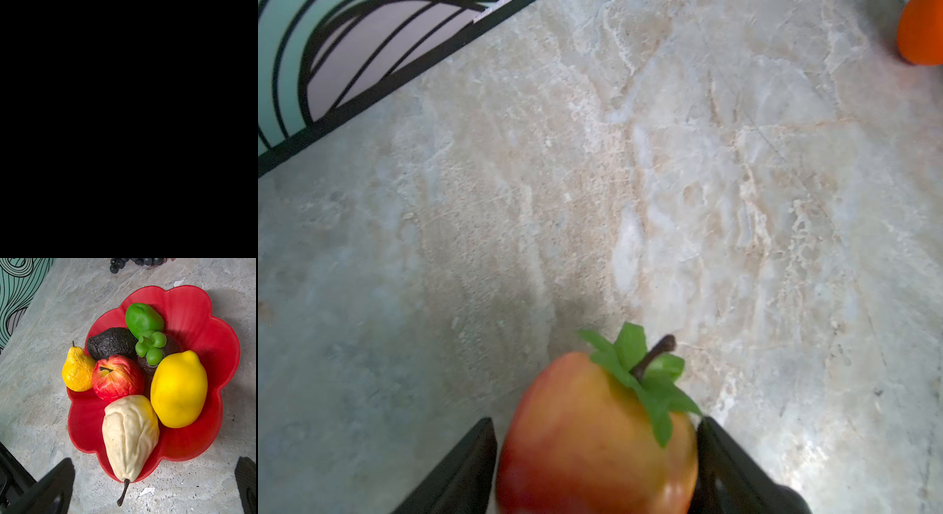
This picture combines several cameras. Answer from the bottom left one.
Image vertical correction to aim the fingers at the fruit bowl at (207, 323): Up.
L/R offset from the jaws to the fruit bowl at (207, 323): 6.9 centimeters right.
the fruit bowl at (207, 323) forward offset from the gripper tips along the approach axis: 15.5 centimeters.
